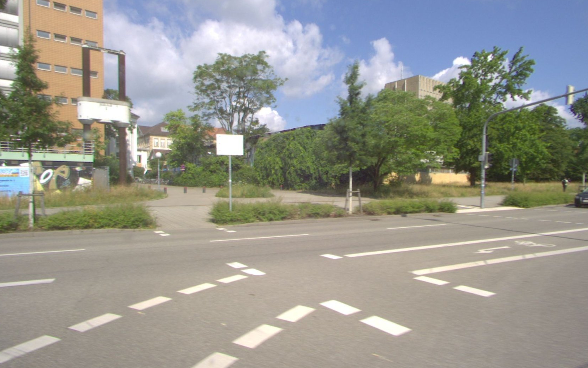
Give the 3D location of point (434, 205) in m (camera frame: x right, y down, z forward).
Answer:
(7.13, 1.07, 17.45)

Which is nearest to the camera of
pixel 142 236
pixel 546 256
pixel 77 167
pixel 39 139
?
pixel 546 256

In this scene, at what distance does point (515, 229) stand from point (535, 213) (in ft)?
26.6

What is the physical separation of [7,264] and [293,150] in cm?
2795

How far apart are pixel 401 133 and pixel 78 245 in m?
19.2

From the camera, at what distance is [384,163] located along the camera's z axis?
110ft

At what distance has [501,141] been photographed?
36993 millimetres

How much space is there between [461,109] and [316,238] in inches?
1313

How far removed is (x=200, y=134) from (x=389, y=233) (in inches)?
1647

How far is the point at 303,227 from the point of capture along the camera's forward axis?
1250cm

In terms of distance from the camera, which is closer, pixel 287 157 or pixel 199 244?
pixel 199 244

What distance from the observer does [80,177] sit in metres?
20.9

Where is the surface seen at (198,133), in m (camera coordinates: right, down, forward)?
(-13.39, -6.79, 49.01)

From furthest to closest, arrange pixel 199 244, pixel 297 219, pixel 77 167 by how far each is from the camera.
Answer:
pixel 77 167, pixel 297 219, pixel 199 244

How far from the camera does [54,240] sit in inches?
384

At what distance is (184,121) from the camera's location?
50363 mm

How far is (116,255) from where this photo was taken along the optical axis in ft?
25.2

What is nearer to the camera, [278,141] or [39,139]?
[39,139]

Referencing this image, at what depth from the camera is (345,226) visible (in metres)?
13.0

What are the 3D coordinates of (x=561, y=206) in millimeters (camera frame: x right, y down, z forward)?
(17336, 1428, 22053)

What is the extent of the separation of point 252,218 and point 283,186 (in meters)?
22.6

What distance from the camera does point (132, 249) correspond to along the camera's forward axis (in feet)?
27.7

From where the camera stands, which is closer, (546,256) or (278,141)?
(546,256)
